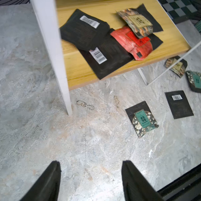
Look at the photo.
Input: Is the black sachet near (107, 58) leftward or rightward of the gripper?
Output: right
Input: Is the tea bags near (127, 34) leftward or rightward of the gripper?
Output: right
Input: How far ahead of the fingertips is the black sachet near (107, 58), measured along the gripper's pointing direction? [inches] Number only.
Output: 5.8
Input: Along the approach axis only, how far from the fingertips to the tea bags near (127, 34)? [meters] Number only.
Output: 0.184
